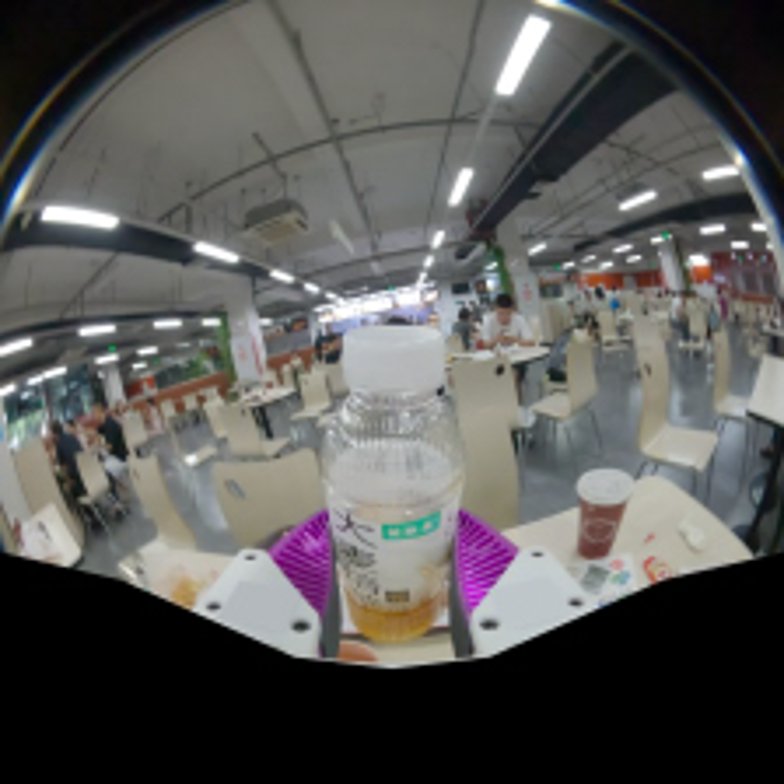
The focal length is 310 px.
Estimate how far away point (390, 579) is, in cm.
10.6
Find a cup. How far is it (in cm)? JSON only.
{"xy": [607, 495], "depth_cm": 31.4}
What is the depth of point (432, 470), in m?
0.097
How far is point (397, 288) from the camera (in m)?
7.694
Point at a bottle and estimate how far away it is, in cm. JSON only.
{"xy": [393, 470], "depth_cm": 9.4}
